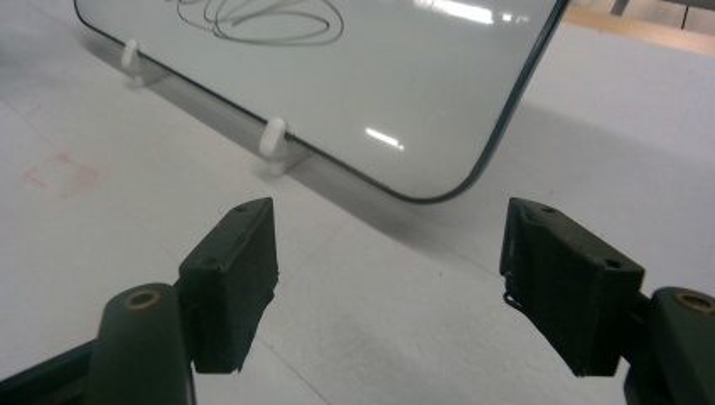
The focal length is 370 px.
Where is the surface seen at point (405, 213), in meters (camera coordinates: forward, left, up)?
(0.208, -0.028, -0.006)

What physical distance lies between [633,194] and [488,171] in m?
0.083

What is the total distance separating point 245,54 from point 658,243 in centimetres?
25.7

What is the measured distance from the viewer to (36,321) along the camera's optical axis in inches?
6.82

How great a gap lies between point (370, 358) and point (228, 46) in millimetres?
204

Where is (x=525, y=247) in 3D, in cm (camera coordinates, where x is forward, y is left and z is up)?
(9.0, -4.1, -1.1)

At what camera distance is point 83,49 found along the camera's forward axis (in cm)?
35.0

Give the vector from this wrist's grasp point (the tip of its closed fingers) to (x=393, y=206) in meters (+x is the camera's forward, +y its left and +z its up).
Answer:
(0.098, -0.012, 0.004)

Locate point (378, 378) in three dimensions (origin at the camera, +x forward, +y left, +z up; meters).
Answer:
(0.151, -0.009, -0.073)

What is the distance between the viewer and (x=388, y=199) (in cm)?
21.4

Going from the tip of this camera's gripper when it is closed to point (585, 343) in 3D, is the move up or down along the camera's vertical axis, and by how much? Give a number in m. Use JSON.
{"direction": "down", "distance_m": 0.021}

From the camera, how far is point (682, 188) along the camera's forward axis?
21.5cm

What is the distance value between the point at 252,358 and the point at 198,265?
10.8 cm

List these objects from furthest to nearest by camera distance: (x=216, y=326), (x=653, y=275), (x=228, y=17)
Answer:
(x=228, y=17)
(x=653, y=275)
(x=216, y=326)

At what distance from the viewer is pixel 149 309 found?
0.062 metres

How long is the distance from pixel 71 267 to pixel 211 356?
0.171m

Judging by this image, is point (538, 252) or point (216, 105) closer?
point (538, 252)

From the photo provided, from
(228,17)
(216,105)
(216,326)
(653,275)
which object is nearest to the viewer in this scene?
(216,326)

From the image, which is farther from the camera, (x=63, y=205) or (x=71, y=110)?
(x=71, y=110)

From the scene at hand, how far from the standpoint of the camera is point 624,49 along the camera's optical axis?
0.321 metres

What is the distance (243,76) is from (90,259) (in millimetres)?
135

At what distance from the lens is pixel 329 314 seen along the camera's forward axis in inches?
6.71

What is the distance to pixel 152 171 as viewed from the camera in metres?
0.238

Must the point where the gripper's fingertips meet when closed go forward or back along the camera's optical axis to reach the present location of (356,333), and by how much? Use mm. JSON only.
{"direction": "forward", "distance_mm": 52}

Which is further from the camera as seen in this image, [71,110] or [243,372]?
[71,110]

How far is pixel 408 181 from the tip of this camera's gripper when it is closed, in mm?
67

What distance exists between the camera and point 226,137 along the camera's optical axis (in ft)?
0.843
